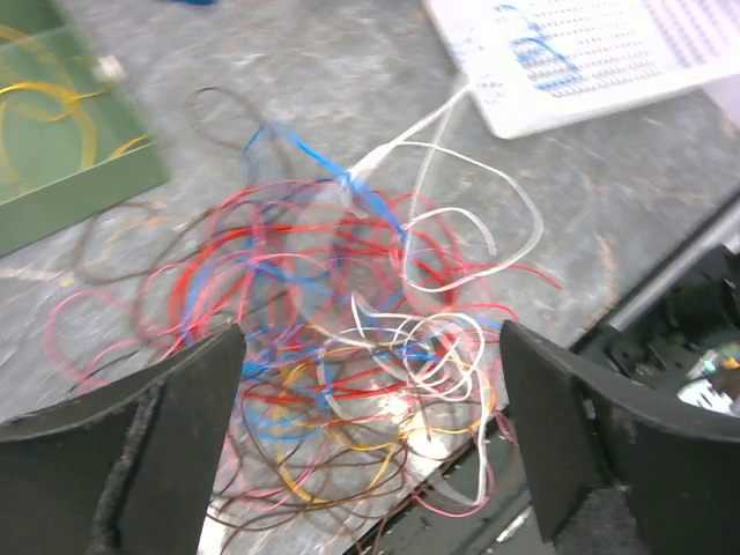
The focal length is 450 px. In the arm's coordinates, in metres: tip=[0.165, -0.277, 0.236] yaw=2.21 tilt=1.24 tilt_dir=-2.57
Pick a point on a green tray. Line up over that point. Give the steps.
Green tray: pixel (52, 187)
Spot straight below the gripper: (315, 398)
Error right in the image ≈ -0.190 m
Error up in the image ≈ 0.130 m
Image right, in the arm's axes = (cos(yaw), sin(yaw)) = (cos(2.21), sin(2.21)) = (-0.597, 0.803)
Image up, in the arm's axes = (-sin(yaw), cos(yaw)) = (-0.803, -0.597)
Move = error right × image right + error up × image up = -0.190 × (-0.597, 0.803) + 0.130 × (-0.803, -0.597) = (0.009, -0.230) m
Target = tip + move = (0.165, -0.277) + (0.009, -0.230) = (0.174, -0.507) m
Length of the move = √(0.009² + (-0.230)²) = 0.230 m
Lined up already (within 0.02 m)? 0.230 ≥ 0.02, so no
